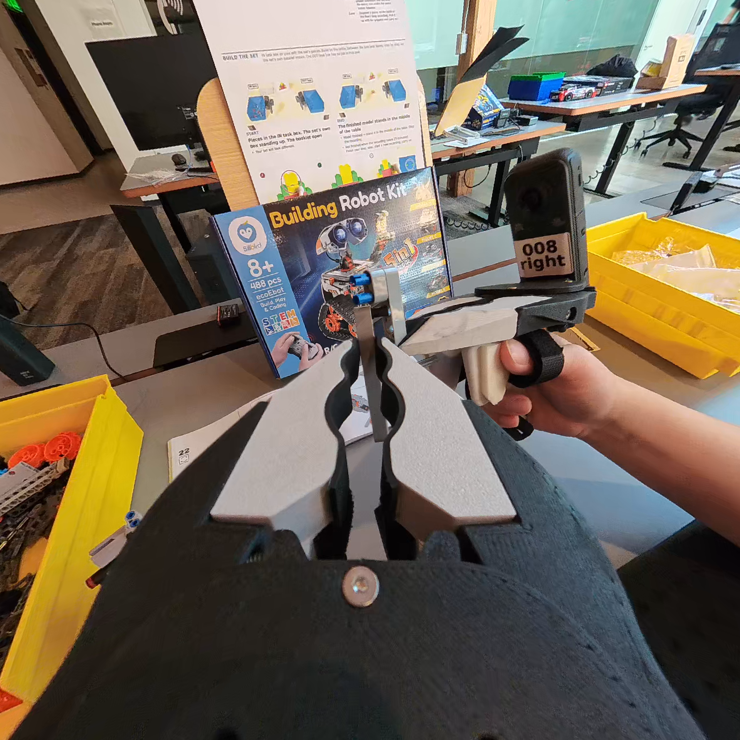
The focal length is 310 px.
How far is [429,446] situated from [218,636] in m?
0.06

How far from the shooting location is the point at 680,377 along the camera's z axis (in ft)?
1.41

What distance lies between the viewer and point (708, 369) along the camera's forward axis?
1.333 ft

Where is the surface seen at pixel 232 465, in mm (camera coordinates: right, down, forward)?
(-33, 23, 75)

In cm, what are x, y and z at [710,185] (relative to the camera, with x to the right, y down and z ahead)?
(99.5, -53.8, 90.8)

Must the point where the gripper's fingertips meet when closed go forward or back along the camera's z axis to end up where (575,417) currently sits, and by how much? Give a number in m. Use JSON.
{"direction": "forward", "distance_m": 0.073}

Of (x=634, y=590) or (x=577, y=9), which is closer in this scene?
(x=634, y=590)

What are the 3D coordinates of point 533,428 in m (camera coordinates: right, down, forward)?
(0.124, 0.044, 0.235)

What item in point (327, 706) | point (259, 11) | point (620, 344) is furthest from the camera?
point (620, 344)

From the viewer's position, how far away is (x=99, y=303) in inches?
85.16

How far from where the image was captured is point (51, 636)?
216 mm

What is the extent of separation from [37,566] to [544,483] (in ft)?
1.58

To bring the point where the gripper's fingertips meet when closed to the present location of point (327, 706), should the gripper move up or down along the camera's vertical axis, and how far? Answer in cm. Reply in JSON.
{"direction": "down", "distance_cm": 5.7}

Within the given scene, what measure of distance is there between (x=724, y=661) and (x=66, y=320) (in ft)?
9.61

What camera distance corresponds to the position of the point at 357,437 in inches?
15.33

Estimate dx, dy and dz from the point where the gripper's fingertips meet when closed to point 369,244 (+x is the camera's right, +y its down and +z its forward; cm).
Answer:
(0.0, -16.7, 29.6)

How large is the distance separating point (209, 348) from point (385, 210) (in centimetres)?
37.8

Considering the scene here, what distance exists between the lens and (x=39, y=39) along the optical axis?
456.6 centimetres

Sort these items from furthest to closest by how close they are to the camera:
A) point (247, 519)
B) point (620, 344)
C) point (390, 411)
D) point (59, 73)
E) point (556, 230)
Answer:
point (59, 73) > point (620, 344) > point (556, 230) > point (390, 411) > point (247, 519)

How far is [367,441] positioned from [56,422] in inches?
14.90

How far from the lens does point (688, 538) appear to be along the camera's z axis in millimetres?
279

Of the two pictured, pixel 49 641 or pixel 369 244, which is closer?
pixel 49 641

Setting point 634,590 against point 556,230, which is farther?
point 634,590

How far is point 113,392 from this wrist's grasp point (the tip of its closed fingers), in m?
0.38

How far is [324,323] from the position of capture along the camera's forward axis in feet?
1.50

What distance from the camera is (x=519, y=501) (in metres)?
0.07

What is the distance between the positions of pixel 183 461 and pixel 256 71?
0.51m
